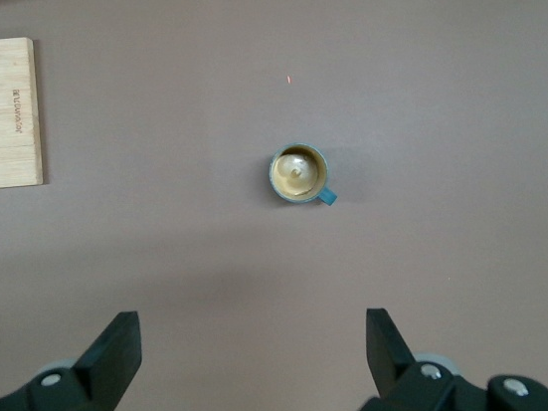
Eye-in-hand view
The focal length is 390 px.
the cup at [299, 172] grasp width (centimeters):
9.0
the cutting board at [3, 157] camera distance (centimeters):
61.5
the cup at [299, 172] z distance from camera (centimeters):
62.1
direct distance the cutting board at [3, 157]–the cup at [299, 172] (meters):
0.479
